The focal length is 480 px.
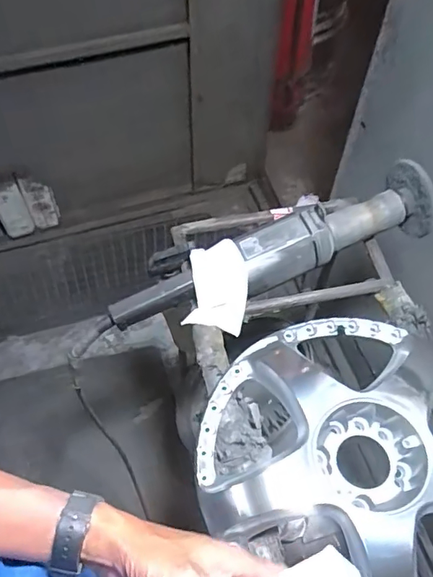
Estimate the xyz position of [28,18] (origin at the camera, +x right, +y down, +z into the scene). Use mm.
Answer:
(-508, -691, 1500)

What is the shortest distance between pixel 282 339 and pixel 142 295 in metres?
0.212

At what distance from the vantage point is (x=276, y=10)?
143.5 cm

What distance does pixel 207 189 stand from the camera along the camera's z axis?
175.4cm

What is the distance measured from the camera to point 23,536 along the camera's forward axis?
32.1cm

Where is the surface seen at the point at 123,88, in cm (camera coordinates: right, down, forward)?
(-25.5, -51.3, 148.3)

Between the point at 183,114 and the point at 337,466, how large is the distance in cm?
128.1

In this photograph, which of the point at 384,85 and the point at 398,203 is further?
the point at 384,85

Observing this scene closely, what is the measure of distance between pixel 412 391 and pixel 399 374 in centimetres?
2.7

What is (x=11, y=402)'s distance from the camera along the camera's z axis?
1318 millimetres

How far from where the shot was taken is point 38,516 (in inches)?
12.95

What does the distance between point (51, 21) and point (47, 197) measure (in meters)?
0.475

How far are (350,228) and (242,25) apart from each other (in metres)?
0.897

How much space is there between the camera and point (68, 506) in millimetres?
332

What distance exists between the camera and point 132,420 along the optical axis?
1305 mm

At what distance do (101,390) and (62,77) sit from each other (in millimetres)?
825

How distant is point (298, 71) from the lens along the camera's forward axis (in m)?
1.575

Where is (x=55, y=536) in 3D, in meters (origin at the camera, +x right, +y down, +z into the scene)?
(-0.116, 0.182, 0.319)

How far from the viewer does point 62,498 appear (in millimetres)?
339
